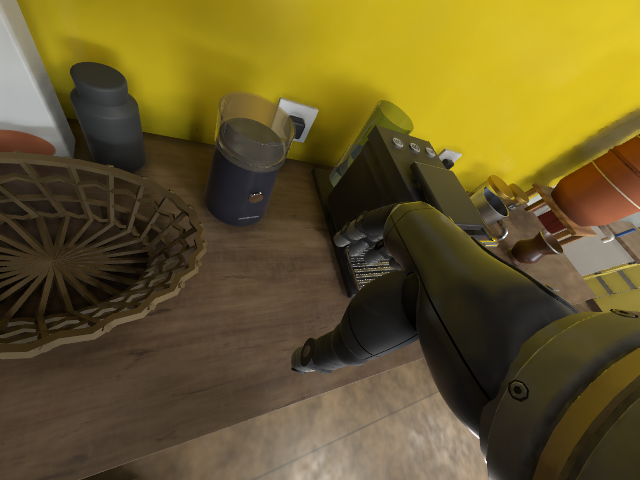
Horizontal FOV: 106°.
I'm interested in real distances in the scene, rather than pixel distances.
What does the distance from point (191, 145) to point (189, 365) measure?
406 millimetres

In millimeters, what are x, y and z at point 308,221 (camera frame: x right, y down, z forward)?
(-25, -40, 524)

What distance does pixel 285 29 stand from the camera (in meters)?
0.370

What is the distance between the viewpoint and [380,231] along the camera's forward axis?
15.9 cm

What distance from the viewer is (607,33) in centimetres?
50.7

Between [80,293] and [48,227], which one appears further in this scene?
[48,227]

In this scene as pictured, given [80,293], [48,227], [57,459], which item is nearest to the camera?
[57,459]

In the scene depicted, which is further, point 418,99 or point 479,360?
point 418,99

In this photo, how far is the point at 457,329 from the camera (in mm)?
69

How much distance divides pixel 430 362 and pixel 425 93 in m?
0.610

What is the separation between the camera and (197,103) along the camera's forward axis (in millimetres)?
435

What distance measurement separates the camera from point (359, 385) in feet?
4.264

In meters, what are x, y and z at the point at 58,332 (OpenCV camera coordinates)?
(-0.245, 0.087, 0.226)

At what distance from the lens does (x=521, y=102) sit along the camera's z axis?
2.039 feet

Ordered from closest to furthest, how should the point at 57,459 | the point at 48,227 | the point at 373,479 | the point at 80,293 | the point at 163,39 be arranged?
the point at 57,459, the point at 80,293, the point at 48,227, the point at 163,39, the point at 373,479

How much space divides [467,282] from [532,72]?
2.480 ft

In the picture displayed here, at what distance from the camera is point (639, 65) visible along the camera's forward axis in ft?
1.990

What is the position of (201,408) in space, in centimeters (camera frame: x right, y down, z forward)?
(-14.5, 20.7, 29.6)

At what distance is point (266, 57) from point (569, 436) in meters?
0.506

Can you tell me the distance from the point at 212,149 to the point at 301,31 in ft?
0.894

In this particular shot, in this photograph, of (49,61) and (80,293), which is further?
(49,61)

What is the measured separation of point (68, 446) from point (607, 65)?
118.2 centimetres

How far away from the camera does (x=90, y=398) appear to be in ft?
0.855
